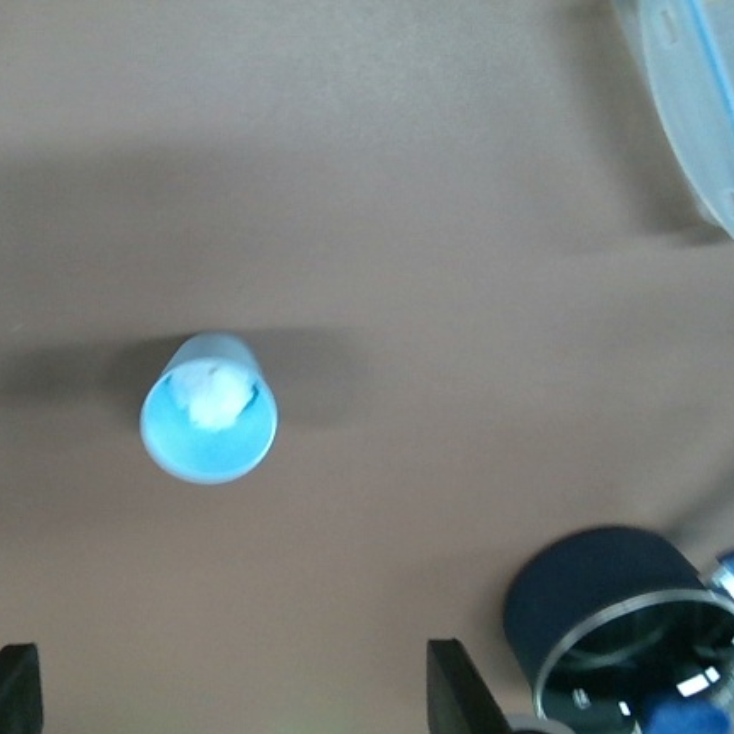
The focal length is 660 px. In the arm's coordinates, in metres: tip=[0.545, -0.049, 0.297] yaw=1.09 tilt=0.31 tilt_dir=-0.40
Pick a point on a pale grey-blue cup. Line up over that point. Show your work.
Pale grey-blue cup: at (211, 408)
Where the gripper would land: (244, 312)
Offset right in the picture ≈ -0.024 m
Offset up in the picture ≈ -0.059 m
Picture right, in the arm's axes = (cos(yaw), sin(yaw)) = (cos(1.09), sin(1.09)) = (0.462, 0.887)
Picture up, in the arm's axes = (-sin(yaw), cos(yaw)) = (-0.887, 0.462)
Move = offset right * picture right + offset up * picture up = -0.024 * (0.462, 0.887) + (-0.059) * (-0.887, 0.462) = (0.041, -0.049) m
Target = tip + move = (0.545, -0.049) + (0.041, -0.049) = (0.586, -0.098) m
Distance to move = sqrt(0.041^2 + (-0.049)^2) = 0.064 m
Lined up before the move (within 0.02 m)? 0.064 >= 0.02, so no
